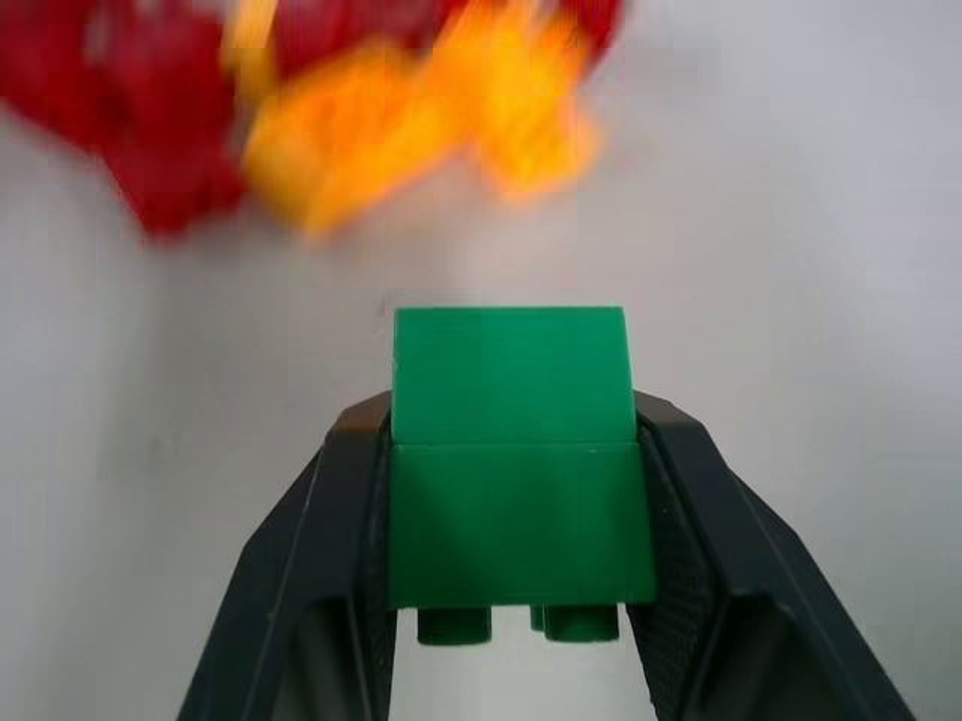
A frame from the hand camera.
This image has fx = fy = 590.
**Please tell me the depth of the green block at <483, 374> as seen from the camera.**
Looks like 80 millimetres.

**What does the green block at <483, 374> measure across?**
My estimate is 19 millimetres.

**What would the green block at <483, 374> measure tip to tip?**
About 32 millimetres, I think.

